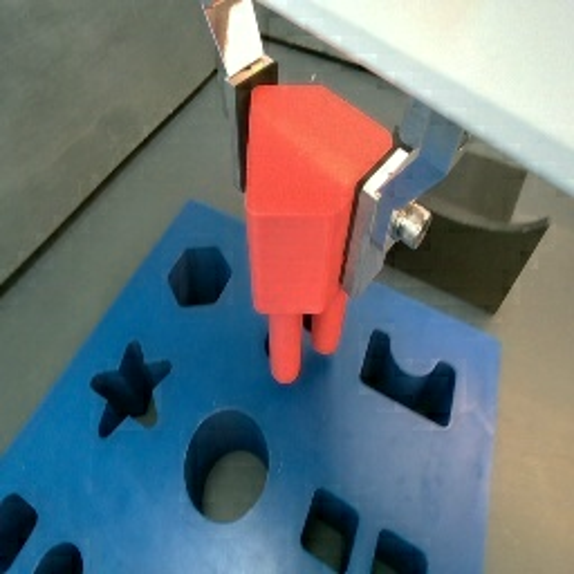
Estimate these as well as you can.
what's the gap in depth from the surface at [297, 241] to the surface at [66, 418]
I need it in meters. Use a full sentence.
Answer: How much farther the surface at [66, 418] is than the surface at [297, 241] from the camera: 0.077 metres.
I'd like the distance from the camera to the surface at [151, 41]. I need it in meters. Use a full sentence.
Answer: The surface at [151, 41] lies at roughly 0.382 metres from the camera.
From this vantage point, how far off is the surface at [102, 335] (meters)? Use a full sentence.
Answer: Measured from the camera, the surface at [102, 335] is 0.215 metres away.
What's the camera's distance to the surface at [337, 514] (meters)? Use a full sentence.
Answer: From the viewpoint of this photo, the surface at [337, 514] is 0.182 metres away.
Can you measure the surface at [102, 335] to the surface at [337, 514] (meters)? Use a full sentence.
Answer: A string stretched from the surface at [102, 335] to the surface at [337, 514] would measure 0.158 metres.
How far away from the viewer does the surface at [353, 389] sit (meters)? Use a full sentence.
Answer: The surface at [353, 389] appears at a camera distance of 0.196 metres.
